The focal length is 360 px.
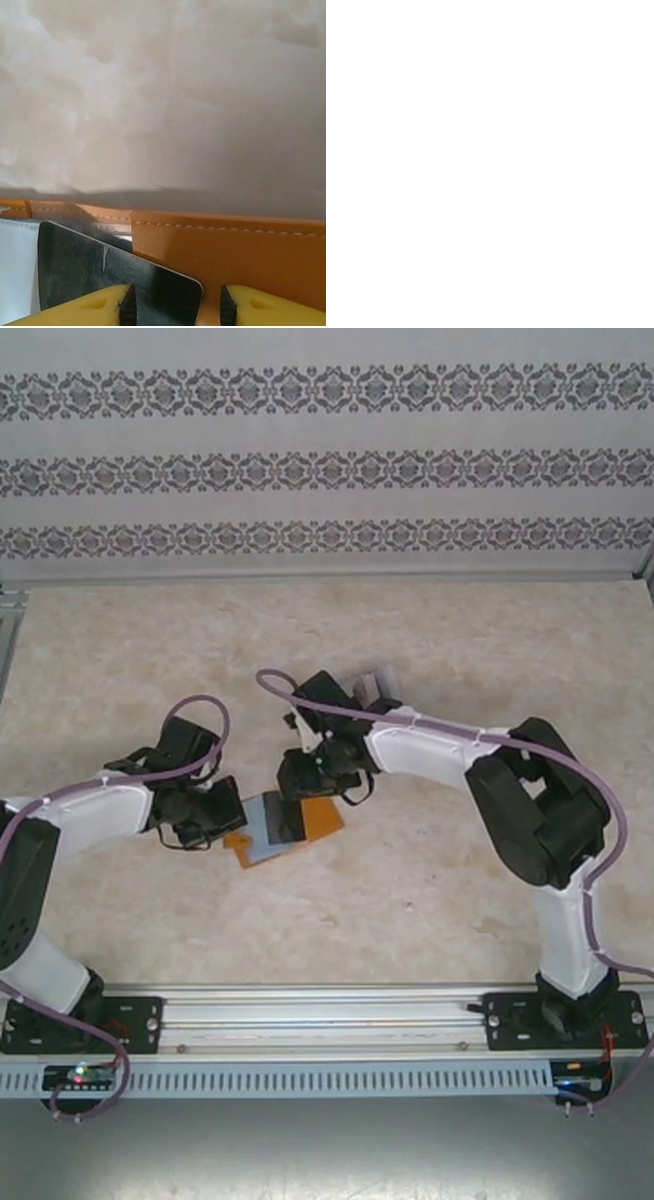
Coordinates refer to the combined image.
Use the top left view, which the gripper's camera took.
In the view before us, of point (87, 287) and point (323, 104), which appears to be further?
point (87, 287)

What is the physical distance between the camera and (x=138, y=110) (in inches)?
4.17

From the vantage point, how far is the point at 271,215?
0.094 m

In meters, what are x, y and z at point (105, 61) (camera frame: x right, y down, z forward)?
(-0.017, -0.030, 0.108)

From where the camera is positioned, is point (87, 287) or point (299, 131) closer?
point (299, 131)

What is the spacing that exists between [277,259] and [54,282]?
72mm

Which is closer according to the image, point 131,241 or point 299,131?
point 299,131

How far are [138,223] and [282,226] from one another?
0.042 meters

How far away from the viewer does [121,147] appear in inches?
4.33

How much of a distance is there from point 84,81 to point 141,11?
1.07 inches

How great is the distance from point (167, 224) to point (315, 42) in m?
0.061

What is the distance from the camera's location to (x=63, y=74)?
0.115 metres

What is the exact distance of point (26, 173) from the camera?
12.7cm

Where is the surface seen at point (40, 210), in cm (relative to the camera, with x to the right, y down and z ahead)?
(-4.2, 1.7, 12.7)

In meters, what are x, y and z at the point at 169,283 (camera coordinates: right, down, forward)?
(0.002, 0.034, 0.101)

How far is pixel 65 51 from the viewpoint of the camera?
113 mm

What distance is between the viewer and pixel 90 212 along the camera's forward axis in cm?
11.8

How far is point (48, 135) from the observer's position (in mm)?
121

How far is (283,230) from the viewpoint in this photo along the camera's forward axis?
0.294 ft

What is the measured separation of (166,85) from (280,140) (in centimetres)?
3.4
